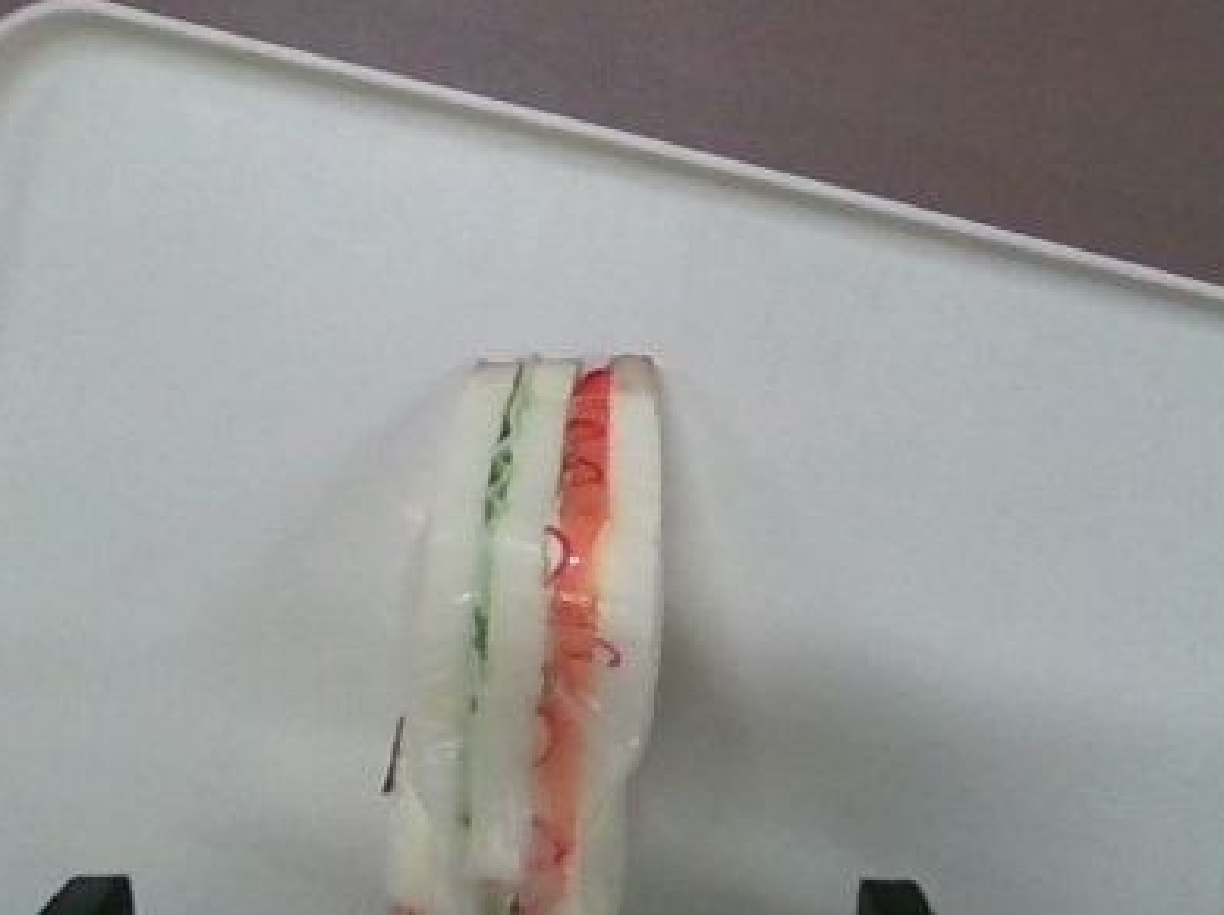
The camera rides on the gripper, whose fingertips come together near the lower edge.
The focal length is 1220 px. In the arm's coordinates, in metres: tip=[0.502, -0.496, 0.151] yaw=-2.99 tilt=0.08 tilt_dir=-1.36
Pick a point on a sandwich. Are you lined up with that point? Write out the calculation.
Sandwich: at (530, 680)
Spot straight below the gripper: (536, 737)
Gap right in the picture ≈ -0.001 m
Gap up in the picture ≈ 0.011 m
Picture right, in the arm's axes = (cos(yaw), sin(yaw)) = (cos(-2.99), sin(-2.99)) = (-0.989, -0.151)
Picture up, in the arm's axes = (-sin(yaw), cos(yaw)) = (0.151, -0.989)
Move = gap right * picture right + gap up * picture up = -0.001 * (-0.989, -0.151) + 0.011 * (0.151, -0.989) = (0.003, -0.011) m
Target = tip + move = (0.502, -0.496) + (0.003, -0.011) = (0.505, -0.507) m
Distance to move = sqrt(0.003^2 + (-0.011)^2) = 0.011 m
Lined up (within 0.02 m)? 0.011 < 0.02, so yes
